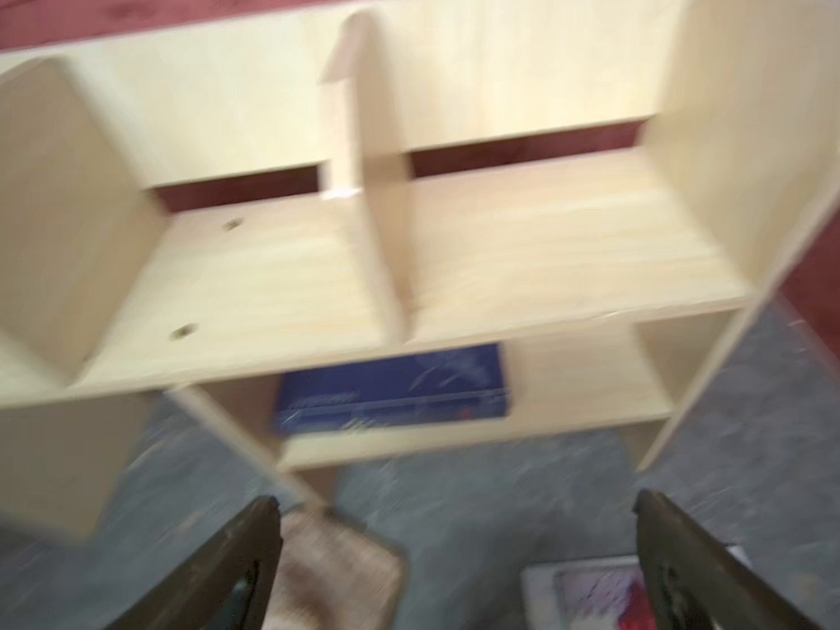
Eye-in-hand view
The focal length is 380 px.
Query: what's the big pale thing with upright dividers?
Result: a wooden shelf unit
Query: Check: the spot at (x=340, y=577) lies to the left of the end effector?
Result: Yep
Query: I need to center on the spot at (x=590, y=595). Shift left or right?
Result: Right
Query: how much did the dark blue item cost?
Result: i can't tell its price from the photo.
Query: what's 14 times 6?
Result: 84
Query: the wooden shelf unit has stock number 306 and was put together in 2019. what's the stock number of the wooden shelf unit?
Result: the stock number of the wooden shelf unit is 306.
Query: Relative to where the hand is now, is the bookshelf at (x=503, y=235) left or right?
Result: Right
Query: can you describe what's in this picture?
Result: a blurry view of a light wooden shelf unit with a dark blue item on its lower level, above a grey surface, with two dark gripper fingers at the bottom.
